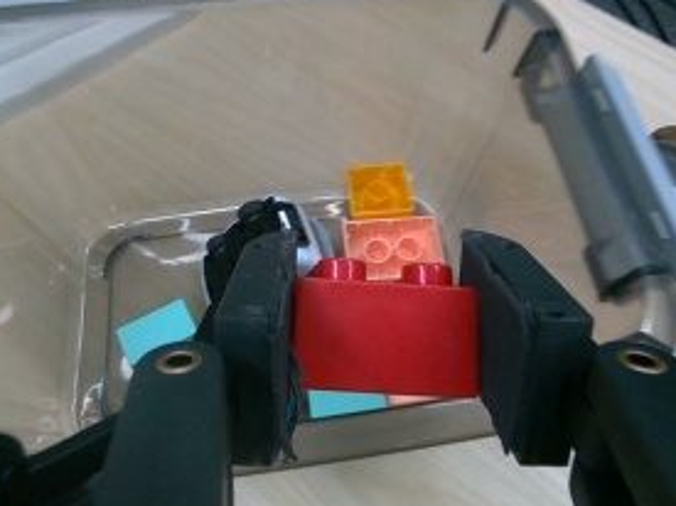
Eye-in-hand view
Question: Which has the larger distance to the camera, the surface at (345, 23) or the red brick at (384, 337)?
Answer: the surface at (345, 23)

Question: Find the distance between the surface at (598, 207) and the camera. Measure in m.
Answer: 0.17 meters

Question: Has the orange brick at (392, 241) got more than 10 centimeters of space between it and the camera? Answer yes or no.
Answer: yes

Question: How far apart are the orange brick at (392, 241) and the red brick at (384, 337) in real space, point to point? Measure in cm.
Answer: 18 centimeters

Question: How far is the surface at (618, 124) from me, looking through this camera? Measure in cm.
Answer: 19 centimeters

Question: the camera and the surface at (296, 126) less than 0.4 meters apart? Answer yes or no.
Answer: yes

